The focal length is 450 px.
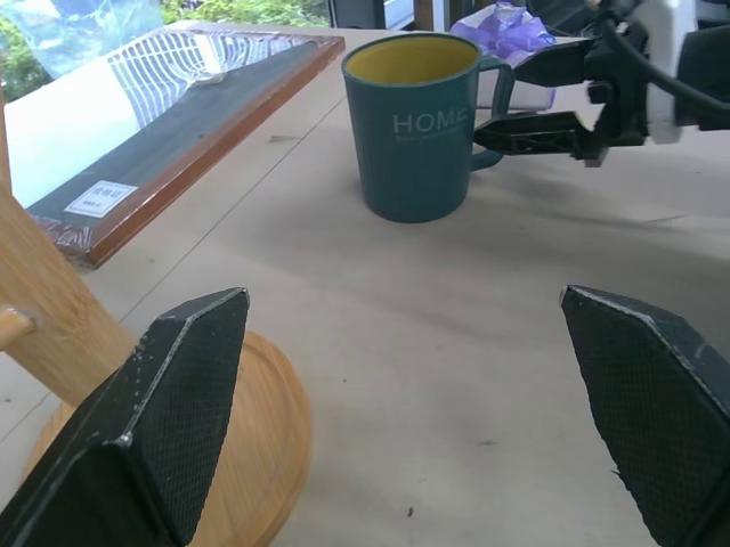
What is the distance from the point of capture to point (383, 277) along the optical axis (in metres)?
0.263

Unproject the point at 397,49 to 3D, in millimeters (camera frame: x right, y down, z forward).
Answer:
(20, -142, 281)

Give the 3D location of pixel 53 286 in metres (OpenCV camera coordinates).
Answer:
(-0.087, 0.003, 0.124)

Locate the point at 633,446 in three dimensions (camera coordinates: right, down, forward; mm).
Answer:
(44, 28, 73)

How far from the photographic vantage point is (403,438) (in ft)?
0.634

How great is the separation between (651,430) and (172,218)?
332mm

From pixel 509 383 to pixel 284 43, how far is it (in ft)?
1.631

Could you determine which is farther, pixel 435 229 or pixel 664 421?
pixel 435 229

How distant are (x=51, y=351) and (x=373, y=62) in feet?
0.773

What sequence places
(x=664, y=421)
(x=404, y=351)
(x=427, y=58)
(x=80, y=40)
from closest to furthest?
(x=664, y=421) < (x=404, y=351) < (x=427, y=58) < (x=80, y=40)

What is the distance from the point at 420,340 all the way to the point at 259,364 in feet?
0.262

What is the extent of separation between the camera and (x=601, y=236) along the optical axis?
261 mm

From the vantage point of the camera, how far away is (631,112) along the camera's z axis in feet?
0.737

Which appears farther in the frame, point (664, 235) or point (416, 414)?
point (664, 235)

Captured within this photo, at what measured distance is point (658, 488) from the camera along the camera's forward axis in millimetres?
66

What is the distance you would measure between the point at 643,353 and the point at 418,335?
6.35 inches

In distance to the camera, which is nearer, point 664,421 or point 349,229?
point 664,421

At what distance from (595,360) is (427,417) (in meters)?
0.124

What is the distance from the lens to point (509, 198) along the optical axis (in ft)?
0.974

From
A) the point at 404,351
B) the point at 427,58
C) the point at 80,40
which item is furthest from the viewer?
the point at 80,40

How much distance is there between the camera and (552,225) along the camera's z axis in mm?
273

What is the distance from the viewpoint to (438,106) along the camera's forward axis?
0.242 m

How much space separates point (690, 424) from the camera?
6.0 cm
